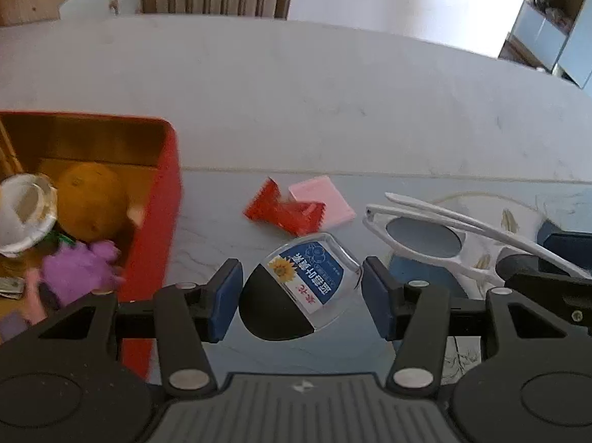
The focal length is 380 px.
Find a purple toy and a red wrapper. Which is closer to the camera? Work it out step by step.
Purple toy: pixel (80, 269), depth ~ 18.0 cm
Red wrapper: pixel (301, 219), depth ~ 27.1 cm
Depths: 18.0 < 27.1
Closer: purple toy
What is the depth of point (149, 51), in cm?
43.3
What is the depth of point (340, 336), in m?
0.233
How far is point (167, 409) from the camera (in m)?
0.050
